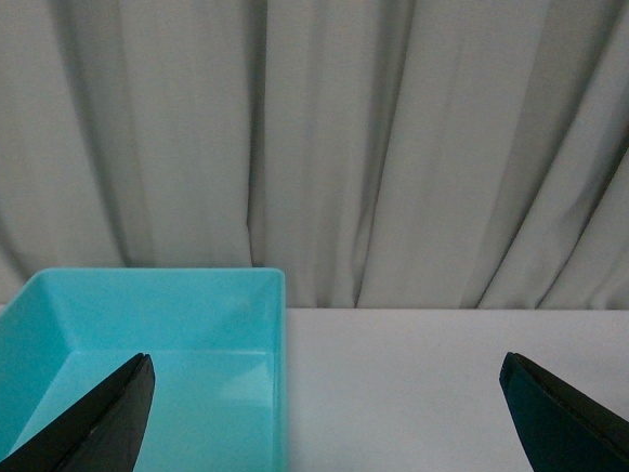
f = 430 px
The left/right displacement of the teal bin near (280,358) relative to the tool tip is 1 centimeter to the left.
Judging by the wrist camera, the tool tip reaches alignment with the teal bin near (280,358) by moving down.
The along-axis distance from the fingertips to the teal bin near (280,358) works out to 17 centimeters.
